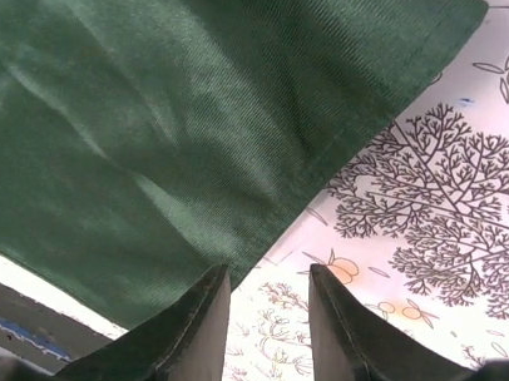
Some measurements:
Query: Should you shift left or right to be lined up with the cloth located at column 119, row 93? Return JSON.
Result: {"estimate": "left"}
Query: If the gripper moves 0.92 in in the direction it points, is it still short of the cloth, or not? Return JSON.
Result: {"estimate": true}
